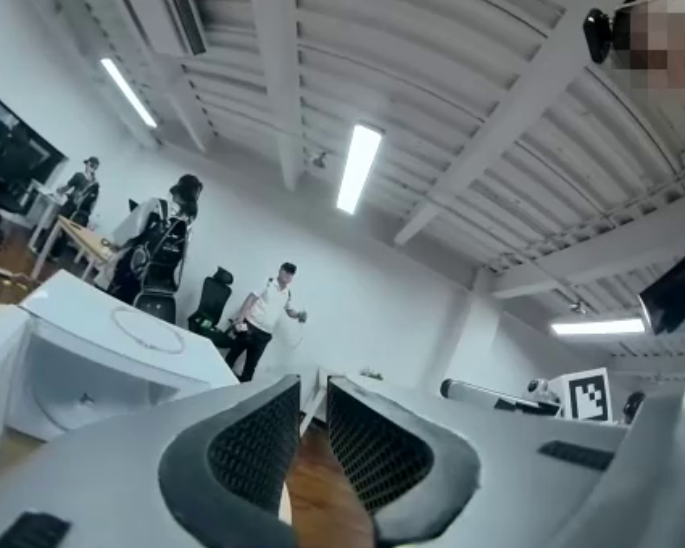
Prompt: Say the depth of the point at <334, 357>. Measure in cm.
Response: Close to 312.0 cm.

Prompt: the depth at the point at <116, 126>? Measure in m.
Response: Roughly 2.734 m.

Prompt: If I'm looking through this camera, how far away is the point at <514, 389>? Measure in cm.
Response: About 327.8 cm from the camera.

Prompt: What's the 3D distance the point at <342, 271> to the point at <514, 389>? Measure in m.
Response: Roughly 3.262 m in a straight line.

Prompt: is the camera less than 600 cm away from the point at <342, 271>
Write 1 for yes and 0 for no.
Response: 1

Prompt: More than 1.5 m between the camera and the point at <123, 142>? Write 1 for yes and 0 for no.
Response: 1

